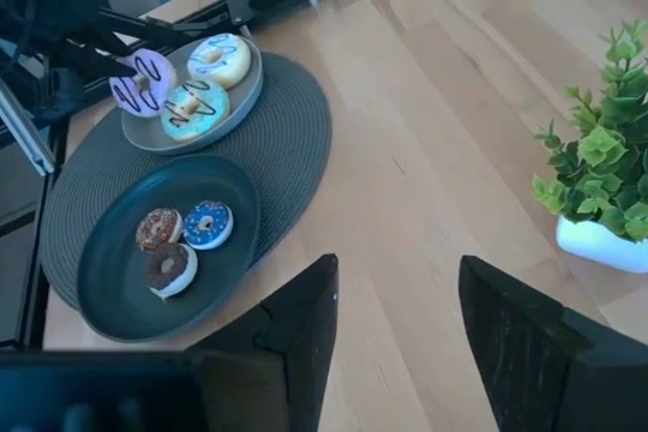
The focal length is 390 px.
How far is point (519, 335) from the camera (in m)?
0.07
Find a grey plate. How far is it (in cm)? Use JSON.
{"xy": [143, 130], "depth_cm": 47.0}
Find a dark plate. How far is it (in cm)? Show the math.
Position in the image: (124, 311)
Edge pixels: (92, 327), (245, 175)
Size in the image = √((245 - 92)² + (327 - 175)²) = 216 px
Real size ≈ 18.6 cm
Depth = focal length × real size / size in the image = 390 × 18.6 / 216 = 33.6 cm
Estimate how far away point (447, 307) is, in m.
0.29
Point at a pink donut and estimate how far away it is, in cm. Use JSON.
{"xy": [141, 90], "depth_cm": 42.9}
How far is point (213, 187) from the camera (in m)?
0.40
